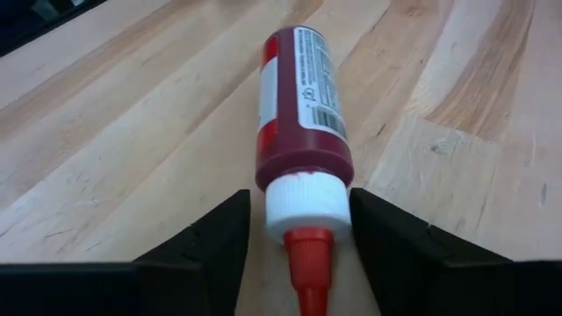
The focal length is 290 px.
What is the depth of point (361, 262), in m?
0.100
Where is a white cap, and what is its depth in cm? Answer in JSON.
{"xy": [307, 202], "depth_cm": 8.0}
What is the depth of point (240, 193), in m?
0.101
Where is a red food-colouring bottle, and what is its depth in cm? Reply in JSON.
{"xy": [303, 159], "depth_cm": 8.6}
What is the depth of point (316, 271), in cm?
7.7
